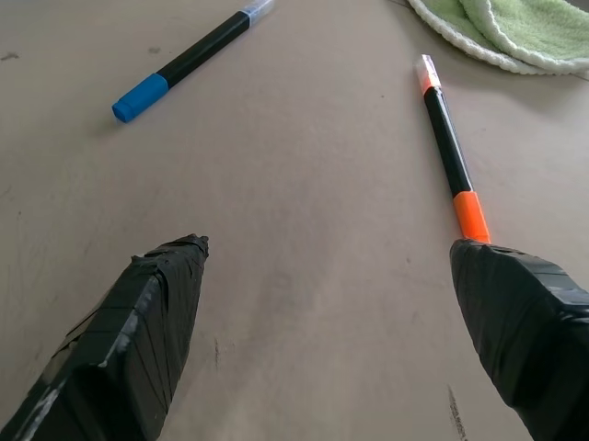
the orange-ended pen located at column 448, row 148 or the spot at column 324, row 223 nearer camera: The spot at column 324, row 223
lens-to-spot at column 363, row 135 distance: 19.9 centimetres
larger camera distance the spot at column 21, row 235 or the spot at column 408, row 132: The spot at column 408, row 132
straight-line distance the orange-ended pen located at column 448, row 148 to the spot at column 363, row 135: 4.6 centimetres
